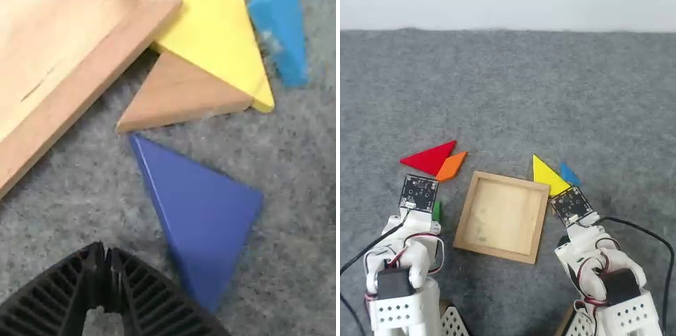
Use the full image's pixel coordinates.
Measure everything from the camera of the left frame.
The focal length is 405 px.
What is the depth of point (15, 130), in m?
0.125
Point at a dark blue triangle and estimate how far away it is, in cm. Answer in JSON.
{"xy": [200, 212], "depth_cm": 13.1}
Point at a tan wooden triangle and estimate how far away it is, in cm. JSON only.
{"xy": [178, 97], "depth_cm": 13.3}
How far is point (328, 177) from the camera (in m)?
0.147
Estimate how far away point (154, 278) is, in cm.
11.2
